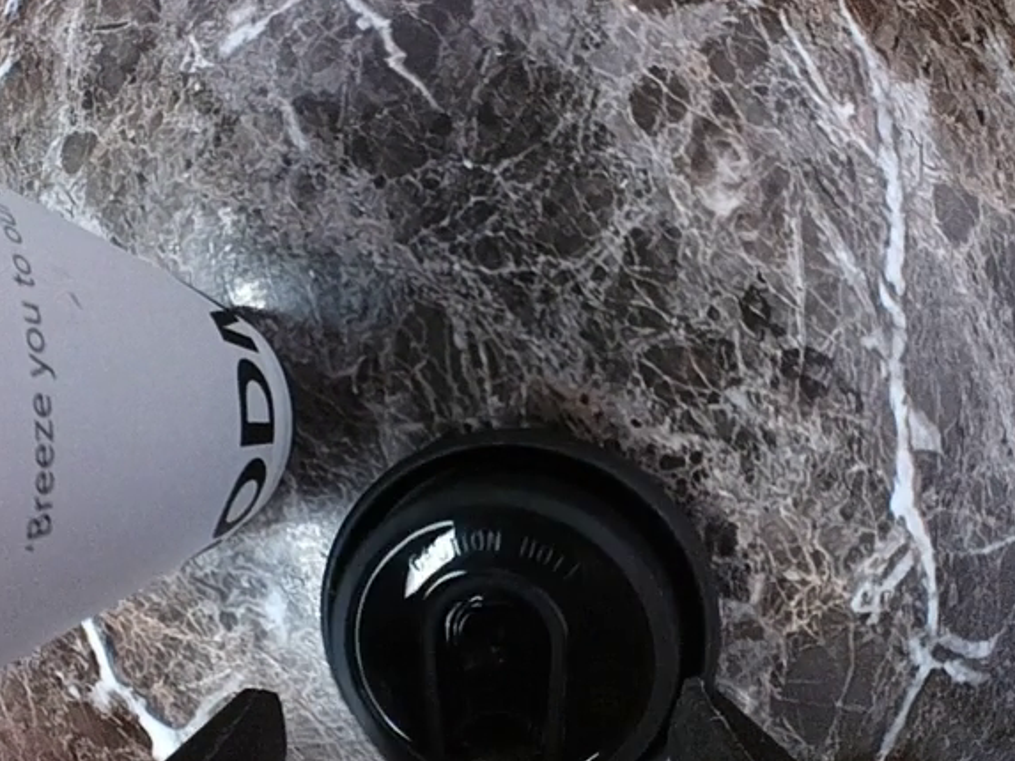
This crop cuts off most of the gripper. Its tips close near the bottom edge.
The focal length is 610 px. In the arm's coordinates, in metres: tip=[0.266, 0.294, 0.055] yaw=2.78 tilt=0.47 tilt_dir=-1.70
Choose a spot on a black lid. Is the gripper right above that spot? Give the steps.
Black lid: pixel (521, 618)
Where the gripper would land: (489, 682)
Error right in the picture ≈ 0.006 m
Error up in the picture ≈ 0.014 m
Picture right, in the arm's axes = (cos(yaw), sin(yaw)) = (cos(2.78), sin(2.78)) = (-0.935, 0.354)
Picture up, in the arm's axes = (-sin(yaw), cos(yaw)) = (-0.354, -0.935)
Move = error right × picture right + error up × picture up = 0.006 × (-0.935, 0.354) + 0.014 × (-0.354, -0.935) = (-0.011, -0.011) m
New position = tip + move = (0.266, 0.294) + (-0.011, -0.011) = (0.255, 0.283) m
Length of the move = √((-0.011)² + (-0.011)²) = 0.016 m
Lined up (within 0.02 m)? 0.016 < 0.02, so yes
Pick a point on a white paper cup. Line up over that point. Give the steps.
White paper cup: pixel (108, 415)
Where the gripper would land: (489, 682)
Error right in the picture ≈ -0.042 m
Error up in the picture ≈ 0.052 m
Picture right, in the arm's axes = (cos(yaw), sin(yaw)) = (cos(2.78), sin(2.78)) = (-0.935, 0.354)
Picture up, in the arm's axes = (-sin(yaw), cos(yaw)) = (-0.354, -0.935)
Move = error right × picture right + error up × picture up = -0.042 × (-0.935, 0.354) + 0.052 × (-0.354, -0.935) = (0.021, -0.063) m
New position = tip + move = (0.266, 0.294) + (0.021, -0.063) = (0.287, 0.231) m
Length of the move = √(0.021² + (-0.063)²) = 0.066 m
Lined up before moving (within 0.02 m)? 0.066 ≥ 0.02, so no
